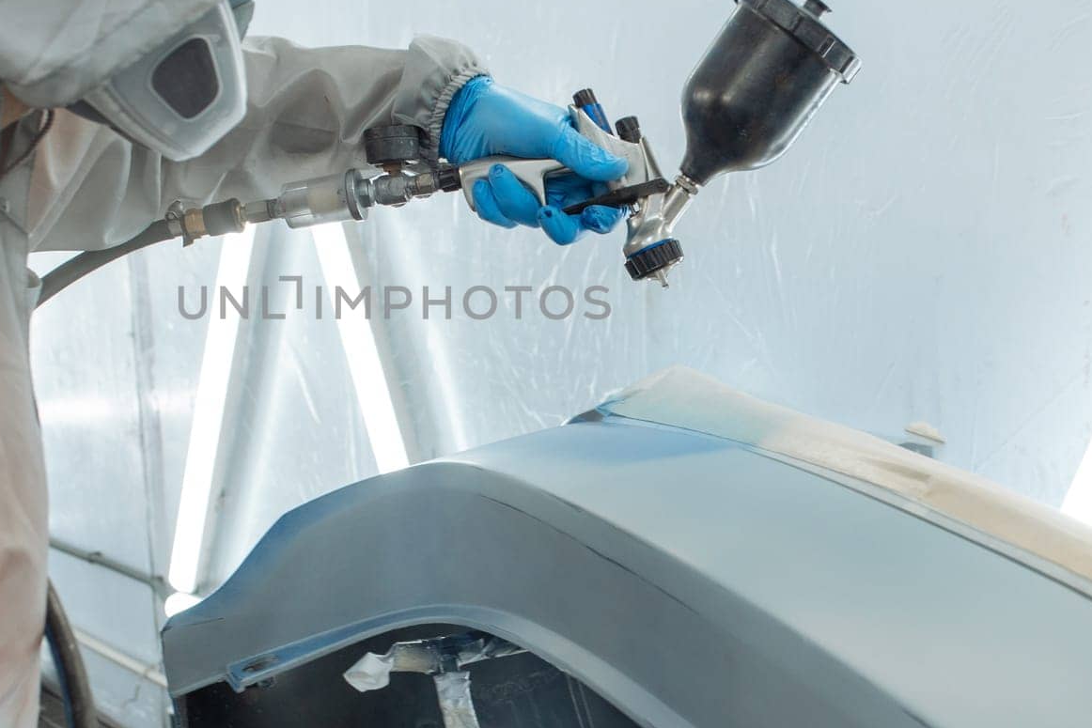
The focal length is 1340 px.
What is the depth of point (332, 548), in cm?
92.0
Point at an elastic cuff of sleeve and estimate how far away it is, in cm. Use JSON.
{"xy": [448, 100], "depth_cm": 102.2}
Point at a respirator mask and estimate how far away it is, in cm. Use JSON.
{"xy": [180, 85], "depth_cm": 75.2}
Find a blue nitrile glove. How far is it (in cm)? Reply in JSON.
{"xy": [528, 140], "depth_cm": 97.9}
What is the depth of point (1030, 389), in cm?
105.6
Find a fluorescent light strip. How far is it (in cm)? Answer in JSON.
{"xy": [210, 418], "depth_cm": 161.7}
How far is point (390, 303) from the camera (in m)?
1.44
